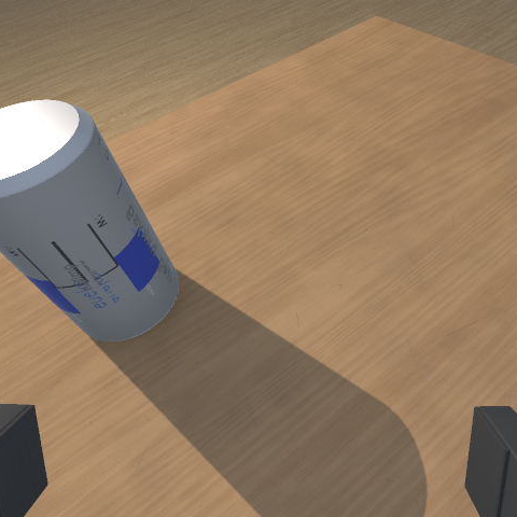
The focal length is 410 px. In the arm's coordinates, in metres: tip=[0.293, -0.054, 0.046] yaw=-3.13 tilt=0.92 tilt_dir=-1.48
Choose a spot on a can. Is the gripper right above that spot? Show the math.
Can: at (64, 215)
Going straight down, the gripper lands at: (297, 508)
Gap right in the image ≈ -0.088 m
Gap up in the image ≈ 0.093 m
Image right, in the arm's axes = (cos(yaw), sin(yaw)) = (cos(-3.13), sin(-3.13)) = (-1.000, -0.012)
Image up, in the arm's axes = (-sin(yaw), cos(yaw)) = (0.012, -1.000)
Move = gap right × image right + gap up × image up = -0.088 × (-1.000, -0.012) + 0.093 × (0.012, -1.000) = (0.089, -0.092) m
Goal = tip + move = (0.293, -0.054) + (0.089, -0.092) = (0.382, -0.146) m
Distance to move = √(0.089² + (-0.092)²) = 0.128 m
Lined up (within 0.02 m)? 0.128 ≥ 0.02, so no
